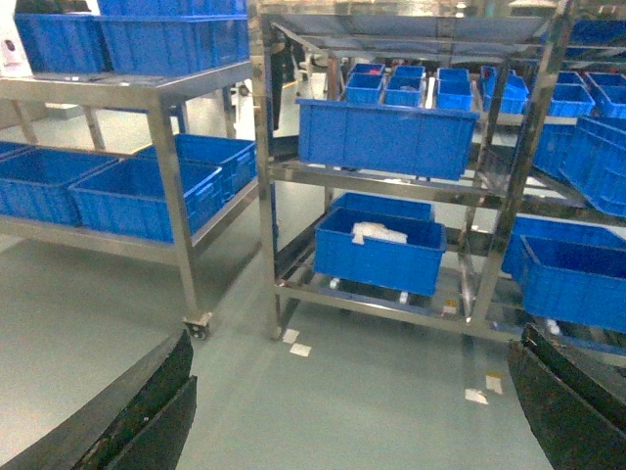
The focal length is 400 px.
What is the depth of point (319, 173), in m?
1.077
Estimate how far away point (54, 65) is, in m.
1.331
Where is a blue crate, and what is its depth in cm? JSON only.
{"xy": [389, 264], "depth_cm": 128.6}
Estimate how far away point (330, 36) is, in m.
1.167
